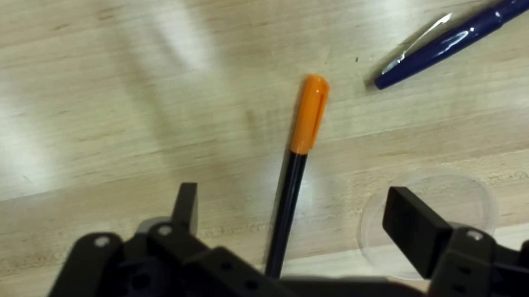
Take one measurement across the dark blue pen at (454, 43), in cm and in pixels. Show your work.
Actual size ≈ 1.1 cm
Edges: (447, 31), (459, 51)
Apparent size = √((459 − 447)² + (51 − 31)²) = 23 px
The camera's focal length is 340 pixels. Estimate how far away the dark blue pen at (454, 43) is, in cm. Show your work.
Distance = focal length × actual size ÷ apparent size = 340 × 1.1 ÷ 23 = 16.3 cm
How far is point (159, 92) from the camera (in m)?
0.18
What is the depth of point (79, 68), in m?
0.17
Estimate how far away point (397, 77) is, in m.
0.17
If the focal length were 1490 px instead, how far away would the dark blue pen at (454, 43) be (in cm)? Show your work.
Distance = focal length × actual size ÷ apparent size = 1490 × 1.1 ÷ 23 = 71.3 cm
